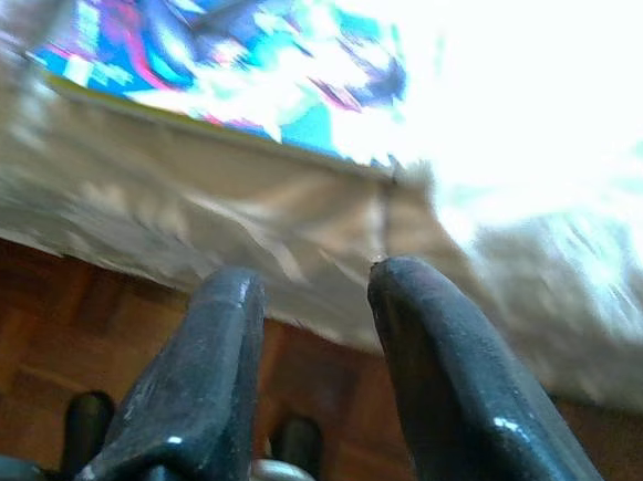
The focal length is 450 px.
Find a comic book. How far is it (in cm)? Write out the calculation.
Position in the image: (297, 76)
Endpoints: (62, 25), (404, 92)
Span in pixels = √((404 − 62)² + (92 − 25)²) = 349 px
Actual span ≈ 21.8 cm
Depth = focal length × actual span / span in pixels = 450 × 21.8 / 349 = 28.1 cm
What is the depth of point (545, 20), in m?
0.29
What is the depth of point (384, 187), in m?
0.28
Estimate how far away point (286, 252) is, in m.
0.32
